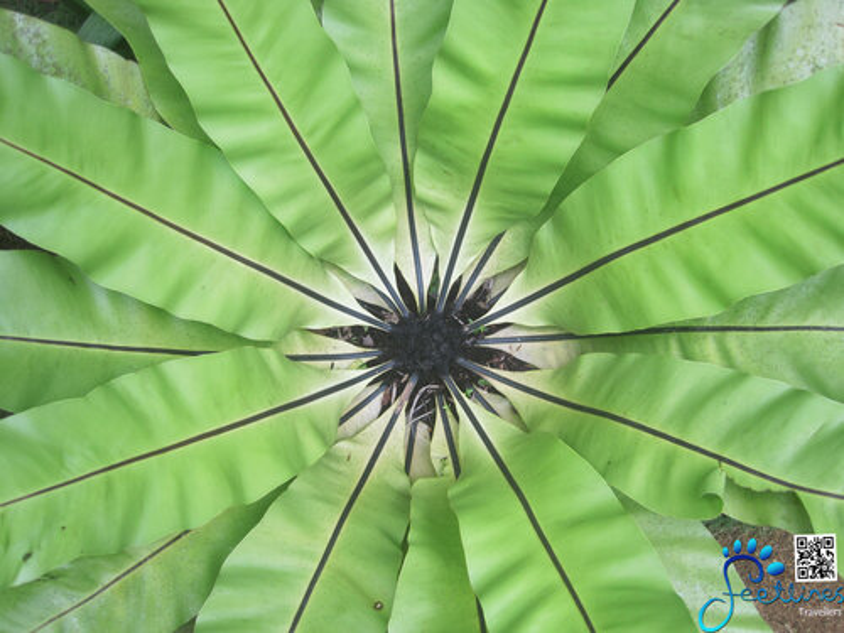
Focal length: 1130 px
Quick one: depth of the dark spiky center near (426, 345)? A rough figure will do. About 110 centimetres
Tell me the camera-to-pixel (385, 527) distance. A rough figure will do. About 101 centimetres
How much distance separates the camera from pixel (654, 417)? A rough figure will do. About 96 centimetres
